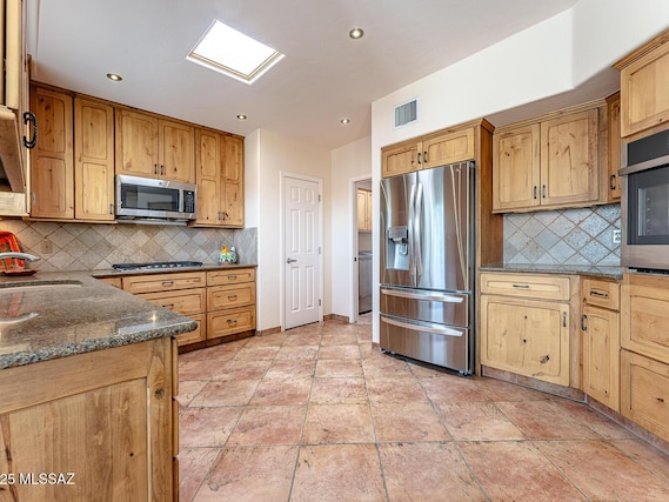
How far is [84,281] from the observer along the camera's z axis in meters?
2.06

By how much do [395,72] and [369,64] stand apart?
0.27m

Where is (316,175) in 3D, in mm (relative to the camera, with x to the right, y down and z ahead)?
(-239, -1092, 4397)

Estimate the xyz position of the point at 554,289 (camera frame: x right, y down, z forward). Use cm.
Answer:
(159, 28, 211)

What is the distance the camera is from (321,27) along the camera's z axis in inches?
81.2

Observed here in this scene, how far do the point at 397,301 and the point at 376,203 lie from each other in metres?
1.02

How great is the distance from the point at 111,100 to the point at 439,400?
4009 millimetres

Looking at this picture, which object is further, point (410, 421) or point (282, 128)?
point (282, 128)

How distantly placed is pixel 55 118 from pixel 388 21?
9.90 ft

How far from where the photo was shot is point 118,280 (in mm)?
2811

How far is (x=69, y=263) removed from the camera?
10.2ft

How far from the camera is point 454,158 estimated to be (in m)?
2.57

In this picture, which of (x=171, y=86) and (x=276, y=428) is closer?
(x=276, y=428)

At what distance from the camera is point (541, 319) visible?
216 centimetres

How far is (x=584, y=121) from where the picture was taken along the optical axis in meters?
2.18

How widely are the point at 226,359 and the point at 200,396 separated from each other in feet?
2.50

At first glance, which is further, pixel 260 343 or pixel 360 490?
pixel 260 343

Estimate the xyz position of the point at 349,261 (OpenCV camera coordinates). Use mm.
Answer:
(232, 148, 4295)

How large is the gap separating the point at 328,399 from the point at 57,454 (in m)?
1.66

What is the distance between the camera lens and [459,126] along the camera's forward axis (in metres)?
2.54

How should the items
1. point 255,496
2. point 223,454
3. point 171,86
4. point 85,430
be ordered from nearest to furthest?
point 85,430
point 255,496
point 223,454
point 171,86

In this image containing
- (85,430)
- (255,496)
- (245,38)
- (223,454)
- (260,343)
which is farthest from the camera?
(260,343)

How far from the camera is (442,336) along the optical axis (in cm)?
255
